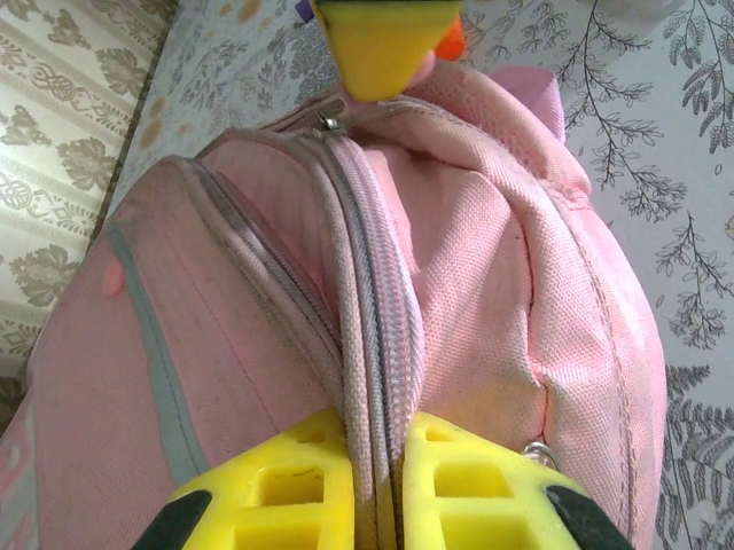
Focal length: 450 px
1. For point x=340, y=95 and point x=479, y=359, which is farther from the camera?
point x=340, y=95
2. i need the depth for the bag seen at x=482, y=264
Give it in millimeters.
106 millimeters
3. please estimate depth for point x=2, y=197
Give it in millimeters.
446 millimeters
